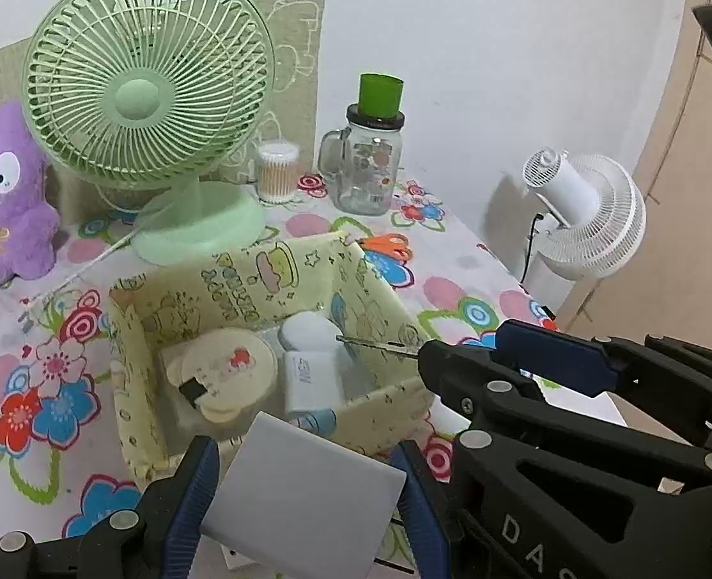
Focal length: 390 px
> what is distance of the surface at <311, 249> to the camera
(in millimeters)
316 millimeters or so.
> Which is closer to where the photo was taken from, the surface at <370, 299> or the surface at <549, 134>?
The surface at <370, 299> is closest.
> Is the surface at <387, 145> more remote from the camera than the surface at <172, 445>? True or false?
True.
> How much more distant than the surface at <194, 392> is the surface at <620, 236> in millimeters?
About 373 millimeters further away.
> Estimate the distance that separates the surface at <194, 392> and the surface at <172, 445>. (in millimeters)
It's about 47 millimeters.
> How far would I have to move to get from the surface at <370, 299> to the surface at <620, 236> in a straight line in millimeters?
approx 606 millimeters
